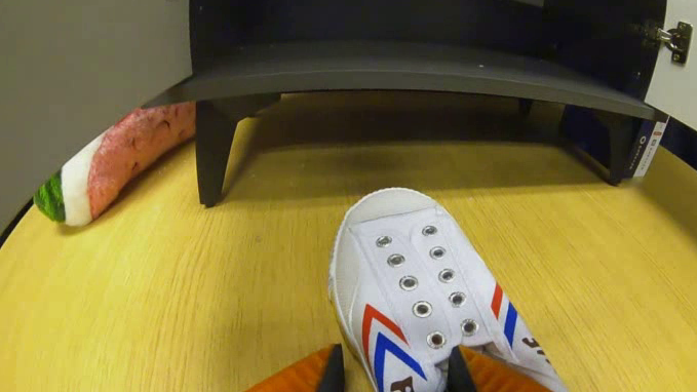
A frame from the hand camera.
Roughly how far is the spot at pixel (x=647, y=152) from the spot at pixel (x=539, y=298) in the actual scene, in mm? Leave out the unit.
313

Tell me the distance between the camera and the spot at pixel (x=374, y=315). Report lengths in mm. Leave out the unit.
144

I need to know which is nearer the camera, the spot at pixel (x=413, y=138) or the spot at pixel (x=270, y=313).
spot at pixel (x=270, y=313)

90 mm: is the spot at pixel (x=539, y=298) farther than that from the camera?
Yes

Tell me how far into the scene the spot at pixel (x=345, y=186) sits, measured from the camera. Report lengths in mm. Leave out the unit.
301

